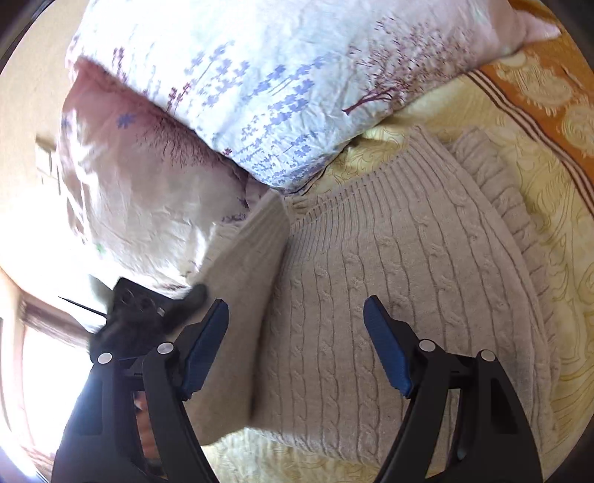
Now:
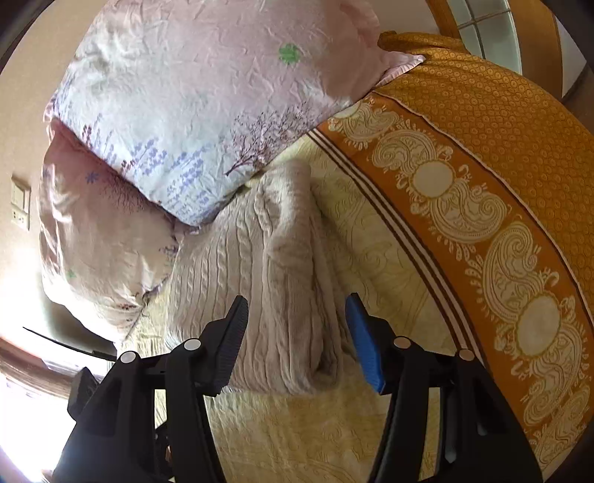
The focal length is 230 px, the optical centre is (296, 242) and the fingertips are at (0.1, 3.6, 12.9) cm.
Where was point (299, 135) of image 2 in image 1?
[454, 74]
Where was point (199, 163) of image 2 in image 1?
[307, 86]
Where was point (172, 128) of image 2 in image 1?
[264, 22]
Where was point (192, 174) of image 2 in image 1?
[291, 105]
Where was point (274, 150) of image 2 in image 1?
[421, 87]
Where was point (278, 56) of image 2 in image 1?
out of view
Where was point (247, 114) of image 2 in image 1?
[398, 19]
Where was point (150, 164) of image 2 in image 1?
[217, 87]
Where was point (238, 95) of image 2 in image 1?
out of view
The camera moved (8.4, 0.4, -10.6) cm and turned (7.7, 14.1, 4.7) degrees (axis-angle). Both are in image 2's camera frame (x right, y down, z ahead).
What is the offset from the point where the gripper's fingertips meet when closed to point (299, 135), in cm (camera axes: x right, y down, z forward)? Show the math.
Match in image 1: (454, 74)
Lens distortion: too large to triangulate
Depth ≈ 26.8 cm
Right of the camera ≈ 0.4 cm
Down from the camera ≈ -13.5 cm
Offset = (right, down, depth) - fingertips = (0.4, -13.5, 26.8) - (0.1, 3.6, 12.9) = (0.3, -17.1, 13.9) cm
Between the fingers? no
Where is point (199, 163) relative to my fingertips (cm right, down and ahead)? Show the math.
Match in image 1: (307, 86)
Lens distortion: too large to triangulate
Depth ≈ 26.0 cm
Right of the camera ≈ -12.2 cm
Down from the camera ≈ -9.9 cm
Offset = (right, down, depth) - fingertips = (-12.2, -9.9, 26.0) - (0.1, 3.6, 12.9) = (-12.3, -13.5, 13.1) cm
Between the fingers? no
